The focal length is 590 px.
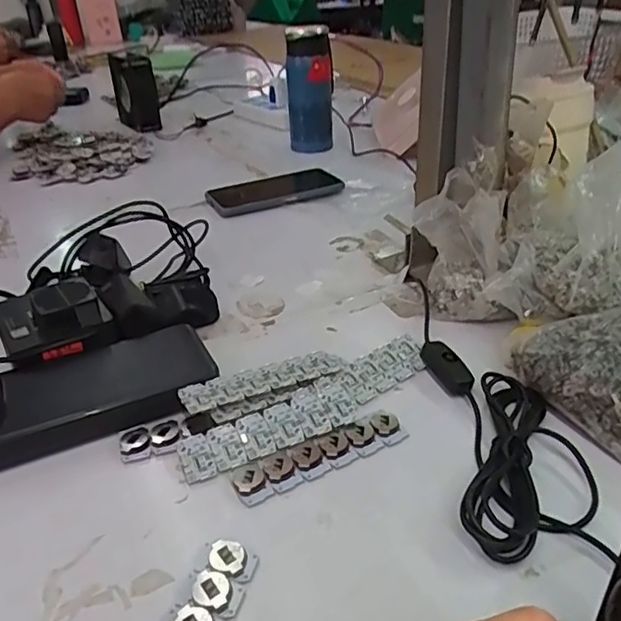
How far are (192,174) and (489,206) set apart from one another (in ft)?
1.935

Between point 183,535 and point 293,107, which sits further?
point 293,107

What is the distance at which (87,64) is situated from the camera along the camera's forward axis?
6.711ft

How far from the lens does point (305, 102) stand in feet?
2.764

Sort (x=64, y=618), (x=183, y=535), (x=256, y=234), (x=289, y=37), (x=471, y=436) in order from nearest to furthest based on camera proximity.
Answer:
(x=64, y=618) < (x=183, y=535) < (x=471, y=436) < (x=256, y=234) < (x=289, y=37)

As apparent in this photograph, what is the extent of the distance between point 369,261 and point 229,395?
0.267 meters

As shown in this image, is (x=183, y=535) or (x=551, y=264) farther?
(x=551, y=264)

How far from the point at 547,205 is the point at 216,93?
108.2 centimetres

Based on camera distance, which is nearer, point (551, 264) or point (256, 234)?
point (551, 264)

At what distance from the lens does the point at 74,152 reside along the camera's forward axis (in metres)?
0.918

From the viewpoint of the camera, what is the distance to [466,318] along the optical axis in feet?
1.523

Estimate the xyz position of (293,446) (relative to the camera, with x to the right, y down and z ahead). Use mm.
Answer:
(-10, 80, 348)

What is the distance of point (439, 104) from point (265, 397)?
0.290m

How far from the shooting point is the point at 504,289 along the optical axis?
423 mm

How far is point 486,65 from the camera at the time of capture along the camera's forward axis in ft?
1.426

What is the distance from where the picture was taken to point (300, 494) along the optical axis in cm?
32.4

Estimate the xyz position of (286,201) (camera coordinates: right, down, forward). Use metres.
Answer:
(-0.029, -0.130, 0.705)

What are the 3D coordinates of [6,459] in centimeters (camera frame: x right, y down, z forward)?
(-17.6, 8.6, 34.4)

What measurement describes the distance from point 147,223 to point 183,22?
2.021 meters

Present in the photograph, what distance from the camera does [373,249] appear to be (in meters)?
0.611

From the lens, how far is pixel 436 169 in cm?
52.4

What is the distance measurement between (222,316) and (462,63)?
0.917ft

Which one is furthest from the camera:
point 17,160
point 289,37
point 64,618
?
point 17,160
